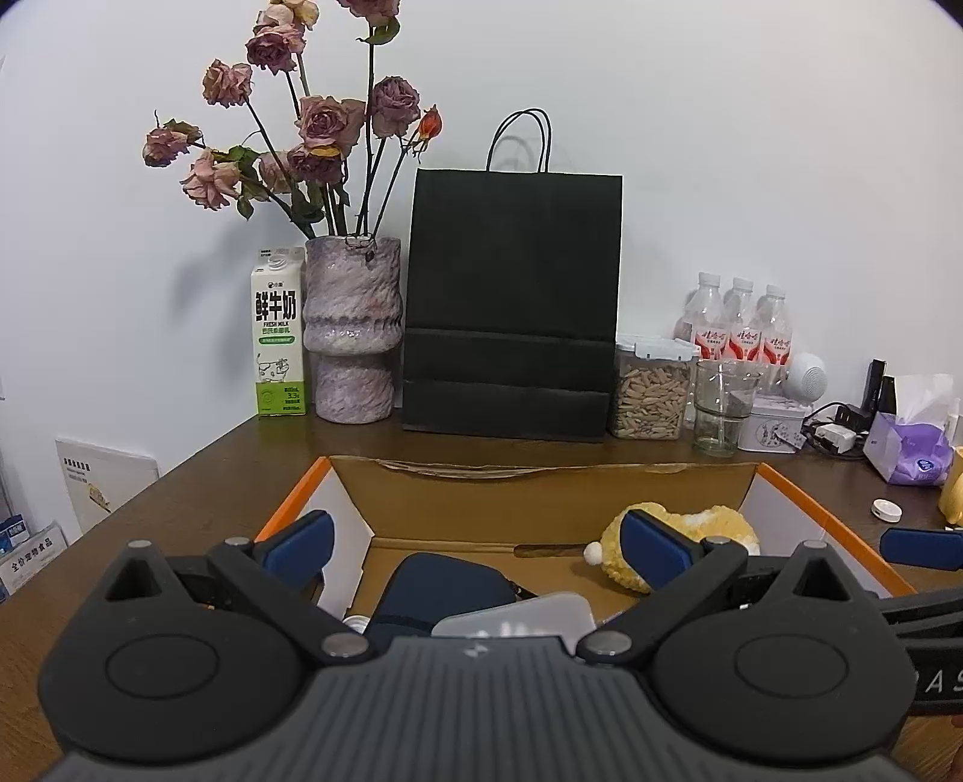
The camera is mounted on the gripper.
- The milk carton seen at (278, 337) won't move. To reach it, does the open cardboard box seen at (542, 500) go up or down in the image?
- up
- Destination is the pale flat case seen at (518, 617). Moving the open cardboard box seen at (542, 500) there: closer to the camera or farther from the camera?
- closer
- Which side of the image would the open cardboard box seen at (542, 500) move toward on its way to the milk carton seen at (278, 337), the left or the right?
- left
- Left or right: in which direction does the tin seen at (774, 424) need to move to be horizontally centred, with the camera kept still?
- left
